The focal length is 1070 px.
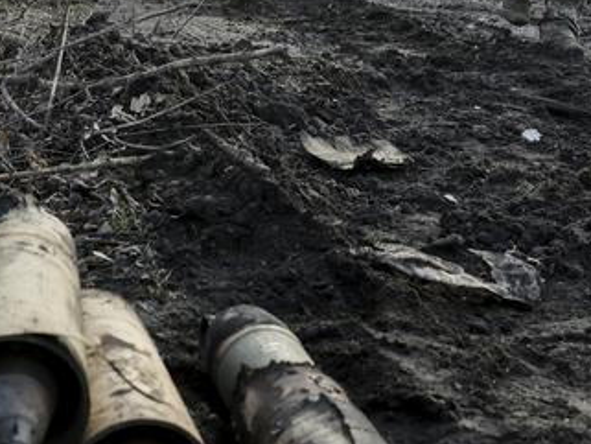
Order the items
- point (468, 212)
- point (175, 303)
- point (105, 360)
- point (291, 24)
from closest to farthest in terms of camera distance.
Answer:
1. point (105, 360)
2. point (175, 303)
3. point (468, 212)
4. point (291, 24)

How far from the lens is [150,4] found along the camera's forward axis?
935 centimetres

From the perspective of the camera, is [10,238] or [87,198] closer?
[10,238]

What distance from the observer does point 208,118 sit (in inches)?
184

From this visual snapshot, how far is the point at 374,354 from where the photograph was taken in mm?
2798

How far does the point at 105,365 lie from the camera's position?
6.38 feet

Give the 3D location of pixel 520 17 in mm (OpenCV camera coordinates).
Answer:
(1507, -1381, 7251)

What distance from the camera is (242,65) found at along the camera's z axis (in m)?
5.63

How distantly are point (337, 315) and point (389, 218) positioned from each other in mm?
894

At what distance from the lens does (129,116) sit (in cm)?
470

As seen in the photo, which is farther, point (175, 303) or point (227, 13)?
point (227, 13)

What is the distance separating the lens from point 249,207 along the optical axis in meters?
3.77

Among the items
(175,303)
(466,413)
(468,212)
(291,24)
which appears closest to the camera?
(466,413)

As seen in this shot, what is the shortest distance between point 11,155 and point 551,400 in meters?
2.43

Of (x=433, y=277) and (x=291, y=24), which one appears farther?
(x=291, y=24)

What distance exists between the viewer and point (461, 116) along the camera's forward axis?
5.15 metres

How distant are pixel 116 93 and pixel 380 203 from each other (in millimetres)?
1547

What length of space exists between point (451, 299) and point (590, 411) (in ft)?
2.21

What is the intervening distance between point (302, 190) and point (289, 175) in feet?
0.51

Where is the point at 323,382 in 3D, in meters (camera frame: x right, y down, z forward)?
(0.05, 0.31, 2.13)

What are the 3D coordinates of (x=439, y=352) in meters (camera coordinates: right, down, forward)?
(0.37, 0.34, 2.88)

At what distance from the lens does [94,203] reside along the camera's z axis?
12.9 ft

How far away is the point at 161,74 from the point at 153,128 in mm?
690
